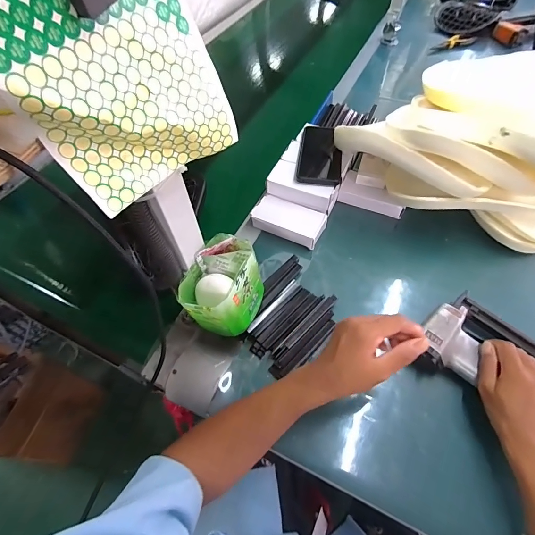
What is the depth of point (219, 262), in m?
0.376
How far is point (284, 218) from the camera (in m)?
0.559
